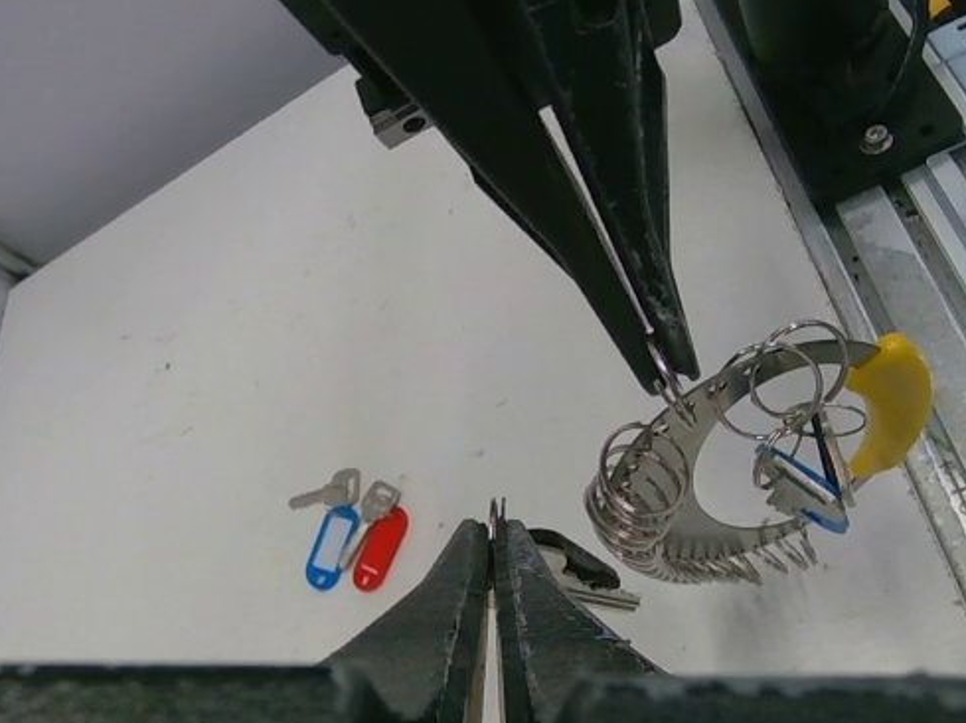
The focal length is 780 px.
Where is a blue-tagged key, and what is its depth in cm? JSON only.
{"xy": [340, 524], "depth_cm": 43.7}
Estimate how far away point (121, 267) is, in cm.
69.0
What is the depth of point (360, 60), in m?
0.17
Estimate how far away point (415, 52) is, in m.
0.13
